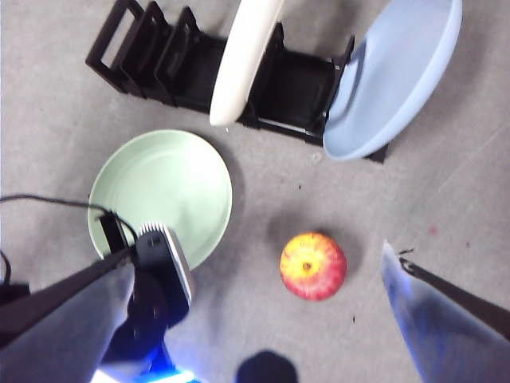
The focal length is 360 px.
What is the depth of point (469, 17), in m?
0.457
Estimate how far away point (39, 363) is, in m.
0.052
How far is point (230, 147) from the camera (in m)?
0.486
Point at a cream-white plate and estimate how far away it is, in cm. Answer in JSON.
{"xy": [243, 55], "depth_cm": 31.6}
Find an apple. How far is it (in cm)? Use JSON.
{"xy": [314, 266], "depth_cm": 36.3}
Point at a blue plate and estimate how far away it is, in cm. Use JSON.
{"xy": [399, 76], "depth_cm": 34.8}
